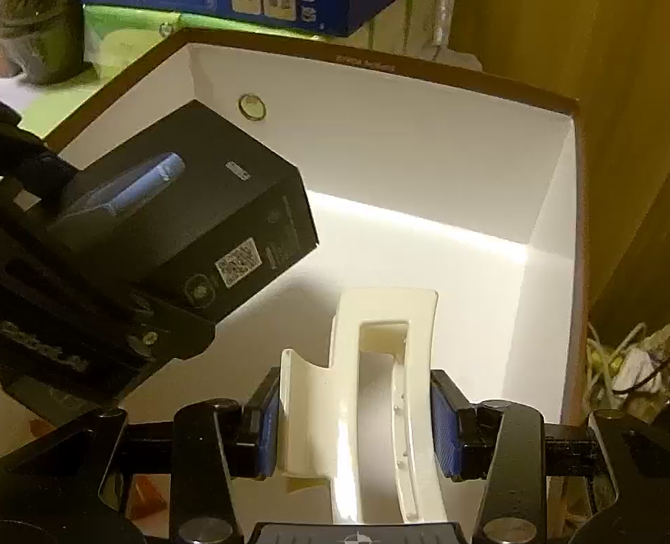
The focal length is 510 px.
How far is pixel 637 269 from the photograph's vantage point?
67.2 cm

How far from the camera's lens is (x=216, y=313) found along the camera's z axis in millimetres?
185

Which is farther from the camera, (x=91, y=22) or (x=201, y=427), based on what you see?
(x=91, y=22)

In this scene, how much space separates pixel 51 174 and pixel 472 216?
252 millimetres

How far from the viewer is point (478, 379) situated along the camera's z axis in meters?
0.274

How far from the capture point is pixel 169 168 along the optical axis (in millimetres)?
188

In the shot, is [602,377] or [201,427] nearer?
[201,427]

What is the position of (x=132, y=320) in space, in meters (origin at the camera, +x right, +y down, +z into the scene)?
(-0.057, 0.014, 0.138)

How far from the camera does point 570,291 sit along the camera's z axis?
0.181 m

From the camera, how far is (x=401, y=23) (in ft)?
1.347

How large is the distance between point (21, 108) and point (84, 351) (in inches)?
19.11

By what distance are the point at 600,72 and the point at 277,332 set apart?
0.452 metres

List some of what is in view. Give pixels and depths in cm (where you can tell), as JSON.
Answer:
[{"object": "clip", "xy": [380, 402]}, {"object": "storage box", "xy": [394, 124], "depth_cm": 30.1}]

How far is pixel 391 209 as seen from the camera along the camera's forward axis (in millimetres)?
352

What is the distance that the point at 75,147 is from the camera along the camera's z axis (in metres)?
0.241

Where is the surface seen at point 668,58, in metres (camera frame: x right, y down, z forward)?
(0.360, -0.230, 0.443)

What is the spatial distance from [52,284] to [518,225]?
0.284 metres

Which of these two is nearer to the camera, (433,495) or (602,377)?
(433,495)
